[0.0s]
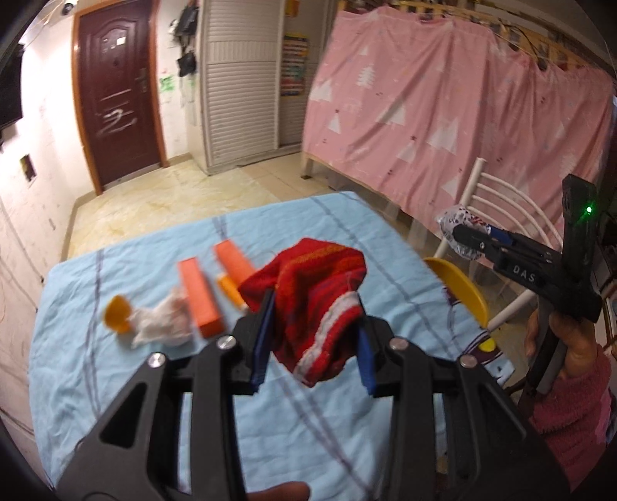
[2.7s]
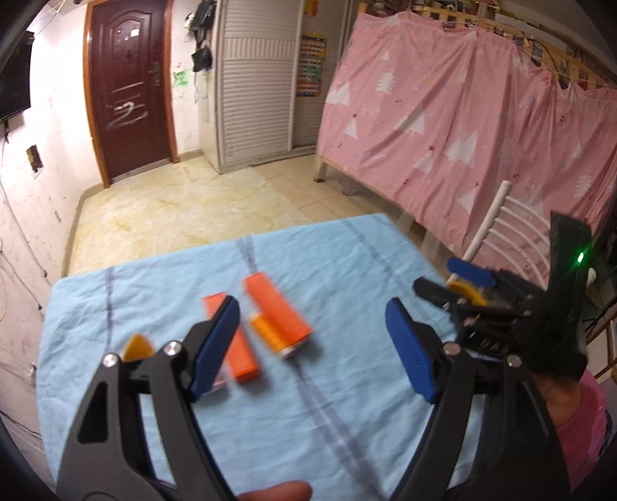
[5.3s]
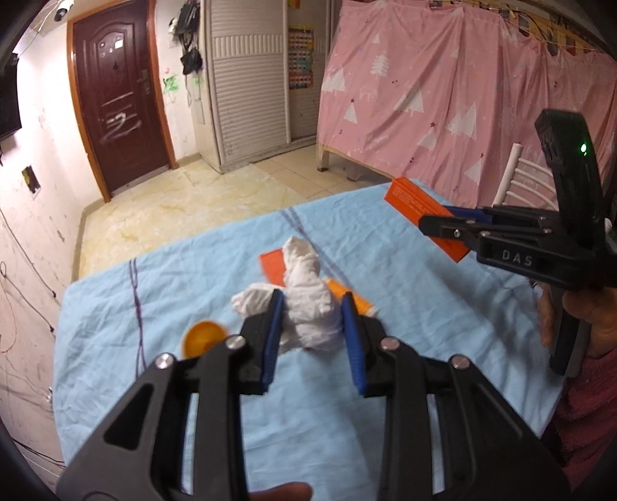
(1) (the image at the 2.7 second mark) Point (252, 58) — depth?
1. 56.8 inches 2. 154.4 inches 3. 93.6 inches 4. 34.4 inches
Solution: 1.
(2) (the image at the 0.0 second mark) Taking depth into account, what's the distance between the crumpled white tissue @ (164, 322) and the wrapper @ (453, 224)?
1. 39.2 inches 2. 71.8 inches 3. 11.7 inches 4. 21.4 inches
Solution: 3.
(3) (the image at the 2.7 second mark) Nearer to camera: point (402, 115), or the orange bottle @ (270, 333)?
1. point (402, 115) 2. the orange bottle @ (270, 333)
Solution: 2.
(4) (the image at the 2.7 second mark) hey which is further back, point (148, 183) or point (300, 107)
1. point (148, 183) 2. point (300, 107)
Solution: 2.
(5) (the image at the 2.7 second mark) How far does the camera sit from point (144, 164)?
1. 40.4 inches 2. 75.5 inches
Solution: 2.
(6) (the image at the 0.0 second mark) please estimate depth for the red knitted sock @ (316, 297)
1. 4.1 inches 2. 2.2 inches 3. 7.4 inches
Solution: 1.
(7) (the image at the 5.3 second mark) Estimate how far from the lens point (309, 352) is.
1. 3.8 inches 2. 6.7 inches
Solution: 2.
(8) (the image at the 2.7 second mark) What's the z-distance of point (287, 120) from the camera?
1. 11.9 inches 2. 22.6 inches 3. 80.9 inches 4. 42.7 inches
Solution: 3.
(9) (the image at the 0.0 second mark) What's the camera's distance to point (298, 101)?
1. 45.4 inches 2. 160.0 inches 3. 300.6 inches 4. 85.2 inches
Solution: 4.
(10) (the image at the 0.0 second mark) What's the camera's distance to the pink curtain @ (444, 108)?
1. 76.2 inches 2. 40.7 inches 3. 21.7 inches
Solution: 2.
